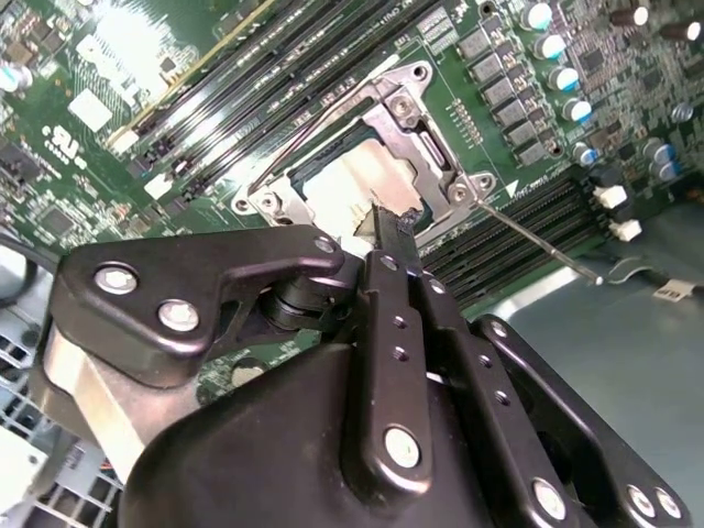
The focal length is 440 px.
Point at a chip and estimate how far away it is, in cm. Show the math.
Position in the image: (55, 220)
Opposite edges: (47, 213), (66, 232)
Size in pixels = sqrt((66 - 47)^2 + (232 - 213)^2) = 27 px
Physical size ≈ 1.1 cm
Distance from the camera = focal length * physical size / size in pixels = 440 * 1.1 / 27 = 17.9 cm
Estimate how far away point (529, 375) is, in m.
0.105
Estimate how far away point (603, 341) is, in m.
0.181
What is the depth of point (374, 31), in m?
0.162
